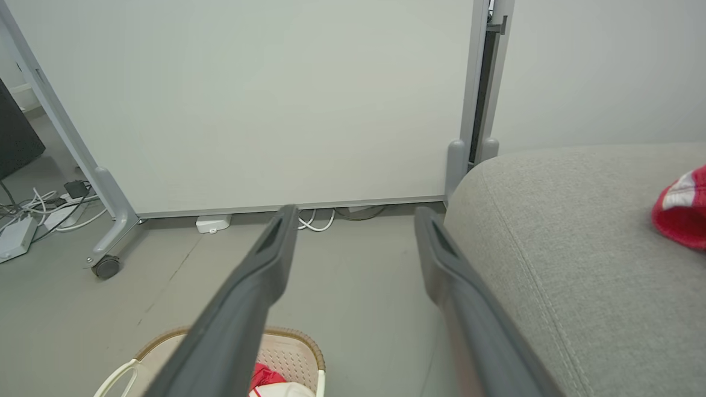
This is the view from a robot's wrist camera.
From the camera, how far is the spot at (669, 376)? ~16.1 cm
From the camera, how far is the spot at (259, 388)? ~44.8 cm
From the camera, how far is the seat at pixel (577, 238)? ~26.2 cm
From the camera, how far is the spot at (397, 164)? ~75.2 cm
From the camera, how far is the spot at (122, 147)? ~76.1 cm
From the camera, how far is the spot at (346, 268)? ~73.1 cm
